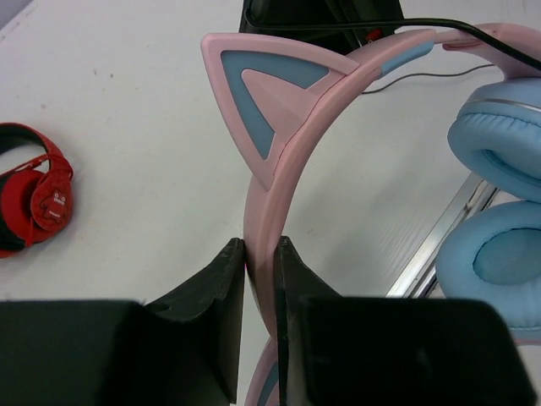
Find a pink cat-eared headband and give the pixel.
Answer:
(270, 161)

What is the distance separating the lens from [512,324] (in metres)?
0.17

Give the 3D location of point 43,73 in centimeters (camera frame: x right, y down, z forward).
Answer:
(-34.4, -20.1, 49.0)

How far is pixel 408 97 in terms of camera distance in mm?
454

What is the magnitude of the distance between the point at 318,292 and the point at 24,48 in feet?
2.08

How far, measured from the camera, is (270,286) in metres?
0.13

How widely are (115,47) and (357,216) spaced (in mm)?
434

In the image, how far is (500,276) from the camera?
7.25 inches

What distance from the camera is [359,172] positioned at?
431mm

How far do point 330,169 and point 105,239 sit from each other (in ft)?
1.01

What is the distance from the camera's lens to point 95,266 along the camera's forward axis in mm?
416

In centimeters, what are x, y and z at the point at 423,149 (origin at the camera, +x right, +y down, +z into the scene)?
(20.0, -7.7, 43.5)

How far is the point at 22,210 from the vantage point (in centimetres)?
36.0

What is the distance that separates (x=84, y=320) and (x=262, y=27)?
170 mm

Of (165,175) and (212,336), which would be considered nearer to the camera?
(212,336)

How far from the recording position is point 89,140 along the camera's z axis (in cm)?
45.9

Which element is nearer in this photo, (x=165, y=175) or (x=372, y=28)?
(x=372, y=28)

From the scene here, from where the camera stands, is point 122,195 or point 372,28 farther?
point 122,195
